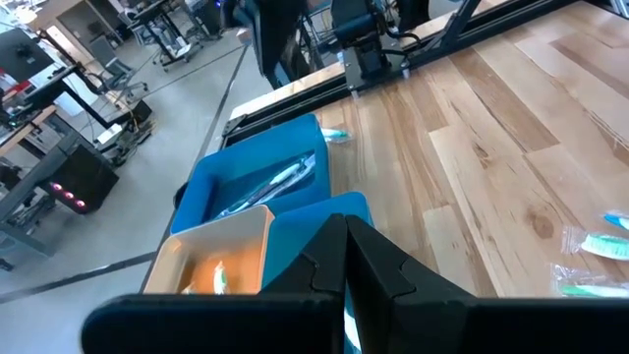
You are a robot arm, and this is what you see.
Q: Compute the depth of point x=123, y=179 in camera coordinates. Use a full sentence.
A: As far as I can tell, point x=123, y=179 is 329 centimeters from the camera.
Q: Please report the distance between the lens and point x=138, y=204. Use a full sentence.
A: As far as I can tell, point x=138, y=204 is 276 centimeters from the camera.
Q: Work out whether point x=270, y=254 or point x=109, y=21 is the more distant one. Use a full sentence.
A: Looking at point x=270, y=254 and point x=109, y=21, the one further back is point x=109, y=21.
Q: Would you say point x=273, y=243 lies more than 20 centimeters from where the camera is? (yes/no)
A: yes
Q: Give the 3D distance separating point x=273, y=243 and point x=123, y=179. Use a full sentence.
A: A straight line from point x=273, y=243 to point x=123, y=179 would be 350 centimeters long.
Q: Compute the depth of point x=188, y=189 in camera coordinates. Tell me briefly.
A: Point x=188, y=189 appears at a camera distance of 56 centimeters.
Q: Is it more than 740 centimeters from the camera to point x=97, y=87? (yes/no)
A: no
